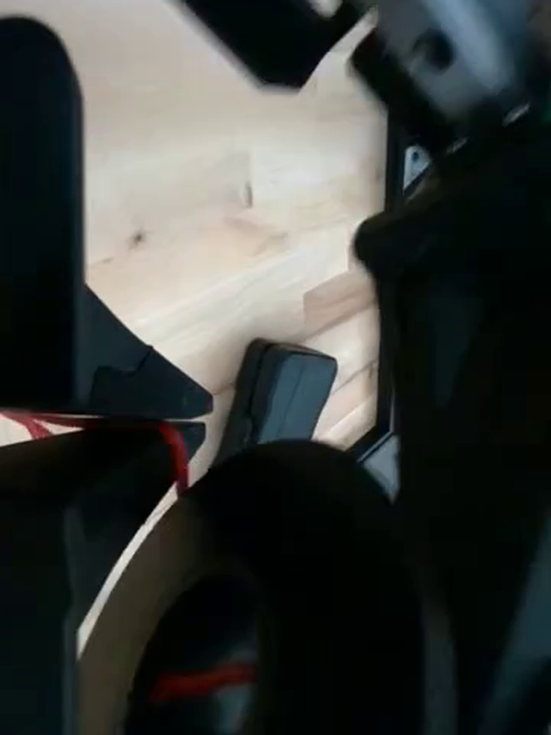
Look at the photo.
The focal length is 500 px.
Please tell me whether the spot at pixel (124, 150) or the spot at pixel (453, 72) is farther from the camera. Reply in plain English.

Looks like the spot at pixel (124, 150).

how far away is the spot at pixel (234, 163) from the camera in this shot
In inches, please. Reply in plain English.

Roughly 13.3 inches from the viewpoint.

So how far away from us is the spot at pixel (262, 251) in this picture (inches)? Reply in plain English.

That's 15.1 inches.

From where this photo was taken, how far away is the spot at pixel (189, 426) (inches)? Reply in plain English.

It's 3.7 inches away.

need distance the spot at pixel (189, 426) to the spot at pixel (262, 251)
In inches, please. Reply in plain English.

Around 12.1 inches.

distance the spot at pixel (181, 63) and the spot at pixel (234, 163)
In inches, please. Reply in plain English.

Somewhere around 2.7 inches.

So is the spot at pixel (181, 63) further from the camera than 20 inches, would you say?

No

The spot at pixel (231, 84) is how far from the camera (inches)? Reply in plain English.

Maybe 12.4 inches.

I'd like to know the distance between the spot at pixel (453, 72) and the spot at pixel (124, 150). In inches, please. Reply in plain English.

Approximately 9.7 inches.

